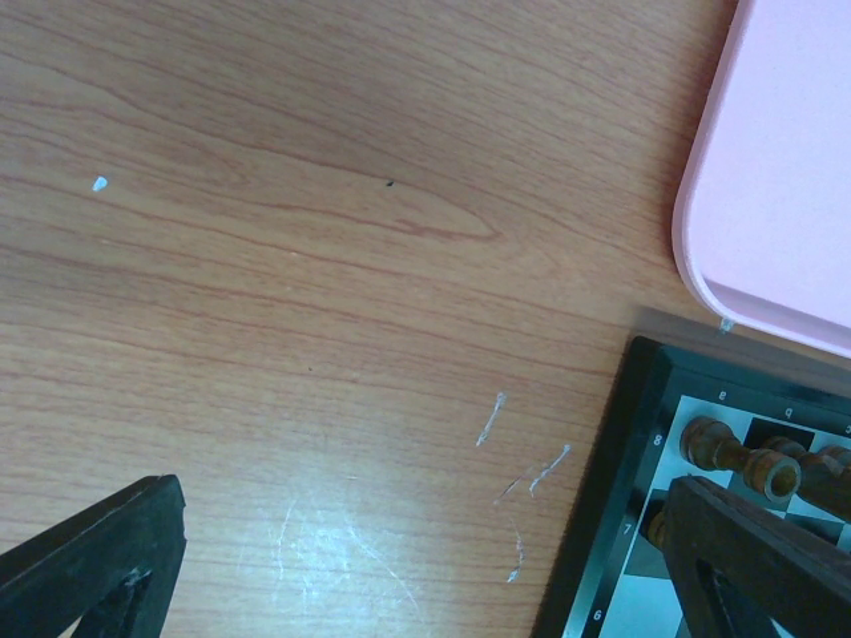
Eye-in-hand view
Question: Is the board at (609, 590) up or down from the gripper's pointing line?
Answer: Down

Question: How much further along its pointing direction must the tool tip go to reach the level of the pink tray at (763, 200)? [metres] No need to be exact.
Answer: 0.11 m

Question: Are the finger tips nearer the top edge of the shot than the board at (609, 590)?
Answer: Yes

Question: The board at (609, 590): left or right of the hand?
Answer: Right

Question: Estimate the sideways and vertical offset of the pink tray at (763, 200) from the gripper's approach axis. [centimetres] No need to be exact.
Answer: Right: 12 cm; up: 3 cm

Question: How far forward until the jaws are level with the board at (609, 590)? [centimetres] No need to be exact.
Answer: 5 cm

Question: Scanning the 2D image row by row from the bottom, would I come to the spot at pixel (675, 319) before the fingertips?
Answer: No

